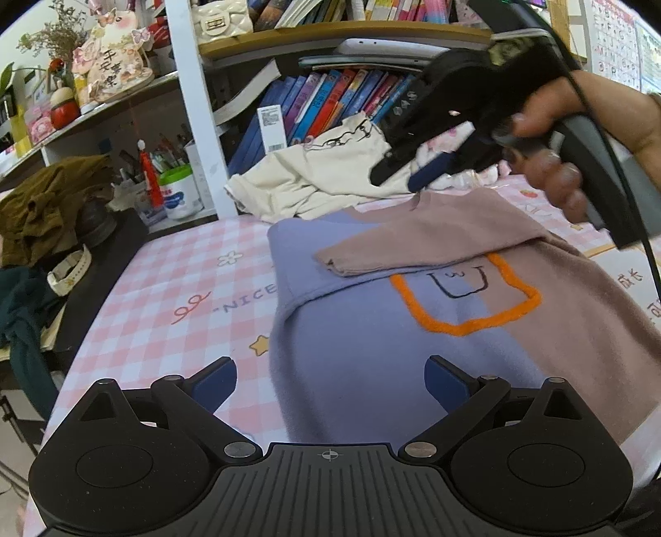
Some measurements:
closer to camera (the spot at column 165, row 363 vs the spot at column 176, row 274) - the spot at column 165, row 363
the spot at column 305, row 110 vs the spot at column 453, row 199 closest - the spot at column 453, row 199
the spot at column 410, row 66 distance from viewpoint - 47.3 centimeters
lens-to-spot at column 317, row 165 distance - 50.8 centimeters
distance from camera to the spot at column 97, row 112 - 41.6 centimeters
